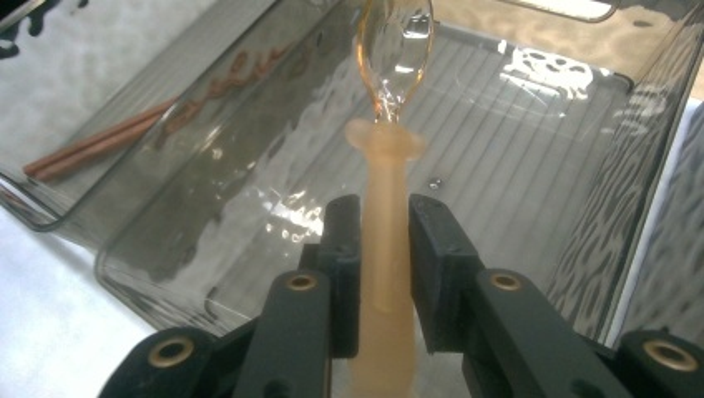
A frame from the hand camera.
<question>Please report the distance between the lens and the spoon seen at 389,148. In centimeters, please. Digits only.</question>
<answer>9.1</answer>
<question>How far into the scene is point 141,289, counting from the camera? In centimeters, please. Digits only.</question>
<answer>14.0</answer>
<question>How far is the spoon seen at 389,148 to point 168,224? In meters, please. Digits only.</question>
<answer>0.106</answer>
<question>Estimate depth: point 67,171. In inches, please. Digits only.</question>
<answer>9.6</answer>
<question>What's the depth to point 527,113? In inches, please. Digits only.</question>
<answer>8.9</answer>
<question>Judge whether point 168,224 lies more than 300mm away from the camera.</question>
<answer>no</answer>
